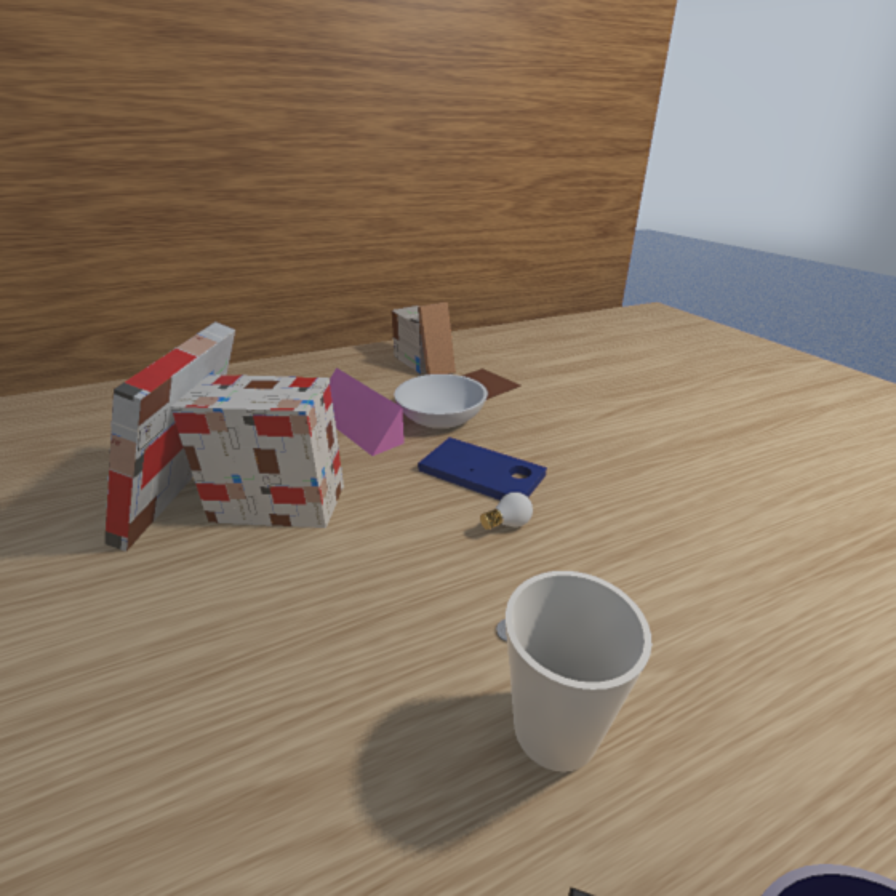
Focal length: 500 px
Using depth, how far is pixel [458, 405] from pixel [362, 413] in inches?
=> 5 inches
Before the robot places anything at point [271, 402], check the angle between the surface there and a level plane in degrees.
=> 1 degree
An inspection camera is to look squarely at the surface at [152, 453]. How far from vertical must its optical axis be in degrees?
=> 67 degrees
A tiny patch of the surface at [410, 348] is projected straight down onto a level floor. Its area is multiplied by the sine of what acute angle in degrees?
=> 0 degrees
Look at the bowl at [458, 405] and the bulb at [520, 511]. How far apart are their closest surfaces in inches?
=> 5 inches
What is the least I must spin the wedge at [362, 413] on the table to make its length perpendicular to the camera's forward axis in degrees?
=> 50 degrees
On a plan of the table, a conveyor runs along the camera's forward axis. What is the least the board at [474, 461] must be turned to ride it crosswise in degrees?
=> 32 degrees
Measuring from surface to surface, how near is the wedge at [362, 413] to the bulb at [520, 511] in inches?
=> 6 inches
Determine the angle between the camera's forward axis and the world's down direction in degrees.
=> 58 degrees
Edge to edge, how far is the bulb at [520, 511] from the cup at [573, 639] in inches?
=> 5 inches
